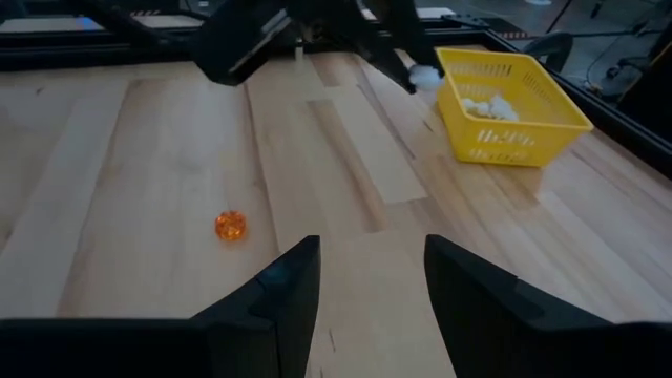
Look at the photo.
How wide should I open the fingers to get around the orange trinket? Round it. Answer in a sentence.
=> It's about 2 centimeters across.
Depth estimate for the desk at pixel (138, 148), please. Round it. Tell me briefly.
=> Somewhere near 32 centimeters.
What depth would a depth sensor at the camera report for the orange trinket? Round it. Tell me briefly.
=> Depth: 25 centimeters.
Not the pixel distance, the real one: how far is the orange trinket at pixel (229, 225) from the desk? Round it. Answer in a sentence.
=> I get 14 centimeters.
